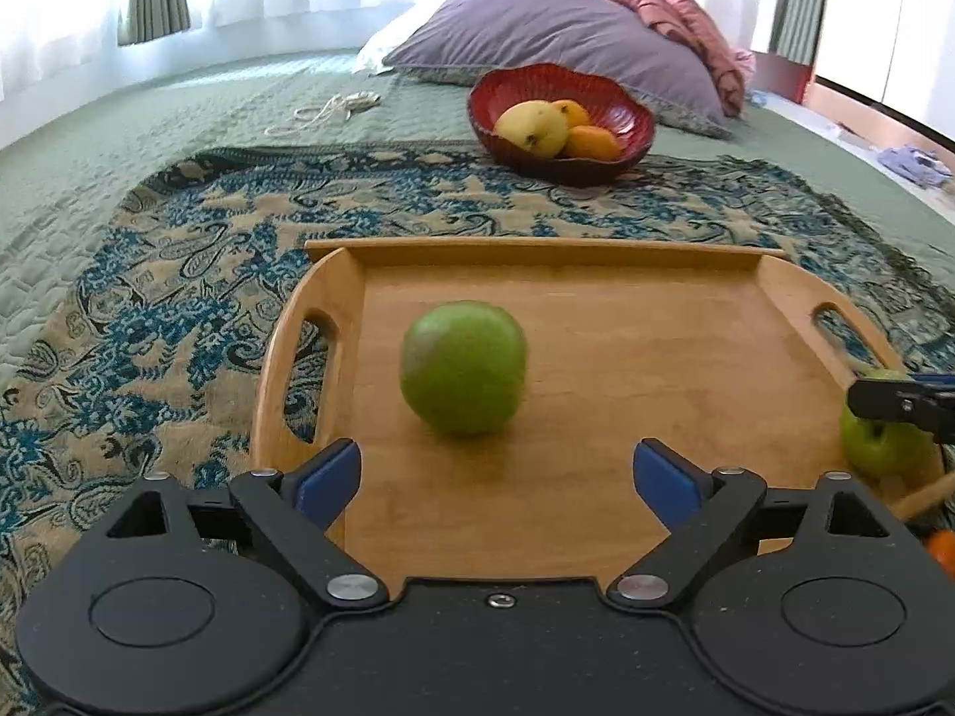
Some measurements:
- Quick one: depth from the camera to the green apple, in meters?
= 0.192
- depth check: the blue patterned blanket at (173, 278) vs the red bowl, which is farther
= red bowl
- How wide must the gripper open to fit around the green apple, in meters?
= 0.052
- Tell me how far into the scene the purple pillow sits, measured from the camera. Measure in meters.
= 0.805
